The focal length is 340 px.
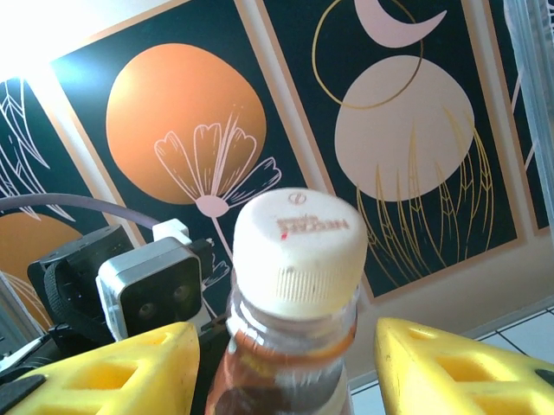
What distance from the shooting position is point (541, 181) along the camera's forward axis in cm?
64.4

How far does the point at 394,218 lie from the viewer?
642 mm

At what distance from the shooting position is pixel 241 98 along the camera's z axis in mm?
570

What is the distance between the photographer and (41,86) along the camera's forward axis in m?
0.544

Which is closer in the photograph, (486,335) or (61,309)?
(61,309)

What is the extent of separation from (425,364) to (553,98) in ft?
2.360

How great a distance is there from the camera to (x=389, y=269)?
0.664m

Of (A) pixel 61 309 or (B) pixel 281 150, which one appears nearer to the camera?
(A) pixel 61 309

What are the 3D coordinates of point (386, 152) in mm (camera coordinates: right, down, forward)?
(197, -105, 613)

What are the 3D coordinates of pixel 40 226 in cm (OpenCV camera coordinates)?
(-41.1, 2.6, 58.9)

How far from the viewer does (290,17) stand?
54.6cm

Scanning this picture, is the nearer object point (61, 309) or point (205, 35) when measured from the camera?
point (61, 309)

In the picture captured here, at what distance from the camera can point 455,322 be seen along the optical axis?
69.1cm

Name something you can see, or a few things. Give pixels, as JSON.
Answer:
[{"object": "white cap", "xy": [299, 246]}]

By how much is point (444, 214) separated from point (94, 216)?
0.638 m

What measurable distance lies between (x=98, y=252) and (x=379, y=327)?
19.5 centimetres

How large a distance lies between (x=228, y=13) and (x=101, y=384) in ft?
1.919

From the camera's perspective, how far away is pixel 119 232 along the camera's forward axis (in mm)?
240
